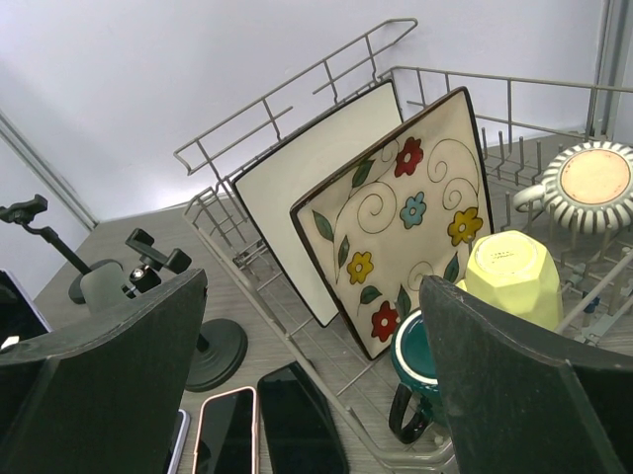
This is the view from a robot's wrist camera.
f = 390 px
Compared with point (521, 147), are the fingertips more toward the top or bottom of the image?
bottom
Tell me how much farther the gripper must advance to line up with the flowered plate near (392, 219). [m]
0.169 metres
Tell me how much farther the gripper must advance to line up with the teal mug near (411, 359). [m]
0.042 metres
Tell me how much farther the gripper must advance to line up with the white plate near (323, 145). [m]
0.257 metres
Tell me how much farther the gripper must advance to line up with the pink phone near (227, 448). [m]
0.011 metres
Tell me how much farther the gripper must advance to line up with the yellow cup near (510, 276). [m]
0.093 metres
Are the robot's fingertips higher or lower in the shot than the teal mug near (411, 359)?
higher
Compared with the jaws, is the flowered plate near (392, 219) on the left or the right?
right
